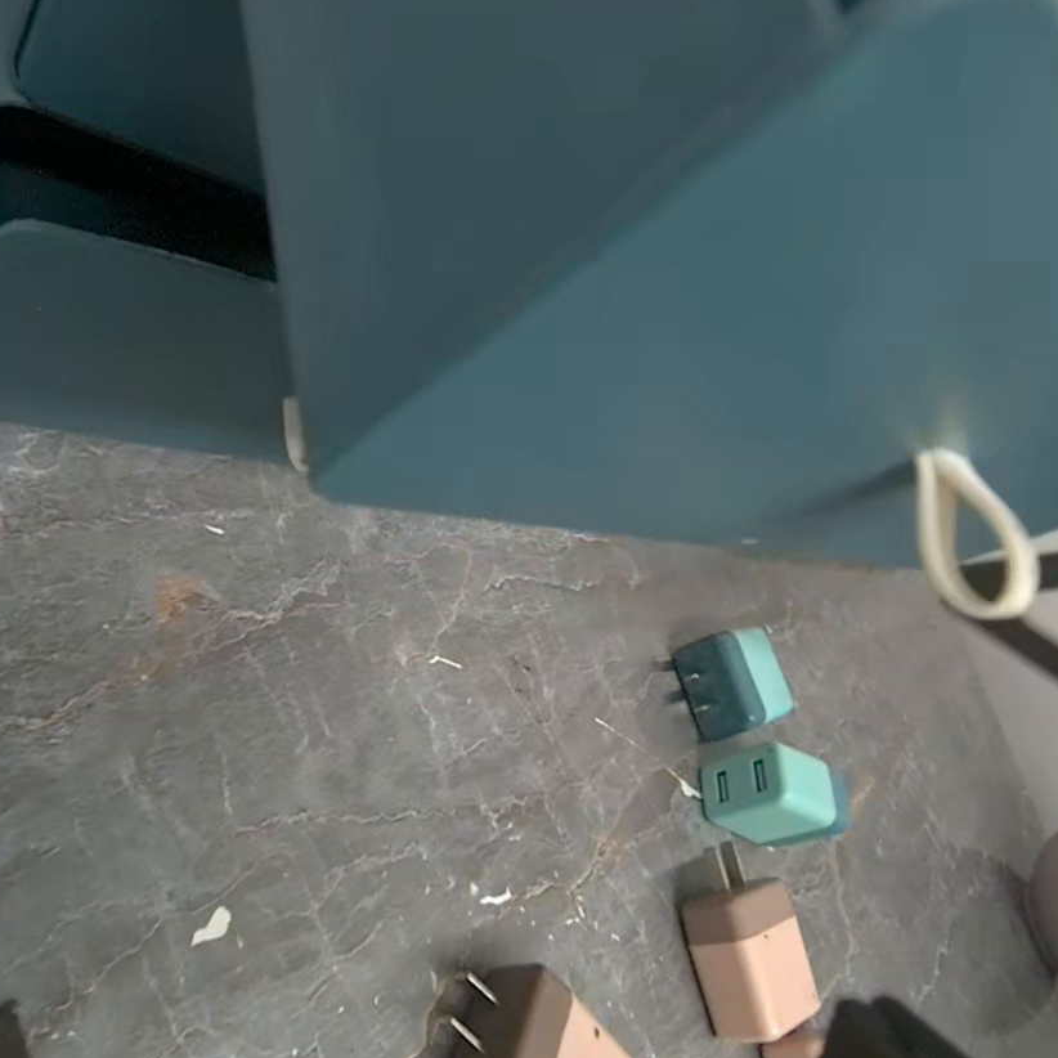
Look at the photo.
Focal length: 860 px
(1) In a depth visualization where nearer surfaces are drawn brighter, which would appear darker, the teal plug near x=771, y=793 or the pale loop handle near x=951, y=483?
Solution: the teal plug
(2) If the image were displayed upside down on a monitor, which of the pale loop handle or the teal plug would a viewer see further up the screen?
Solution: the teal plug
(3) Would the camera flash's light be stronger by the time it reached the pale loop handle than at the teal plug?
Solution: yes
(4) If x were measured leftward from the right edge, which of the teal plug and the image centre would have the higher x, the object or the centre?
Solution: the centre
